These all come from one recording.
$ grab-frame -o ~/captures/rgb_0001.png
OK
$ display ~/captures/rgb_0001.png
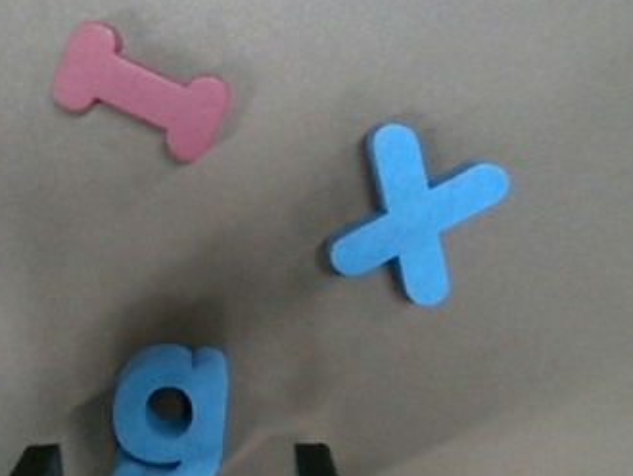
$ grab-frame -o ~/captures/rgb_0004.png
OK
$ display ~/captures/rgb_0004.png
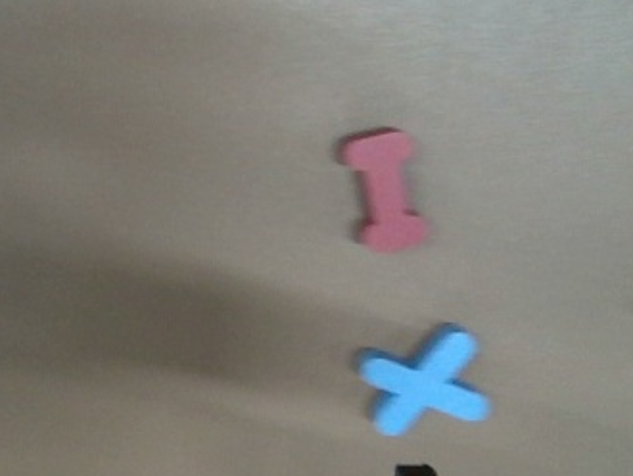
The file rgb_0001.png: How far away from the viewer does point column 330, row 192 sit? 0.151 m
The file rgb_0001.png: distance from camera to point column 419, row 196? 0.147 m
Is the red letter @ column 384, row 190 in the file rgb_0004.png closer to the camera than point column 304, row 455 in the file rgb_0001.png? no
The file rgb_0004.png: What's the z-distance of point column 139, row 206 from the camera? 0.199 m
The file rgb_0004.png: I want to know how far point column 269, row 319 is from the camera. 0.212 m
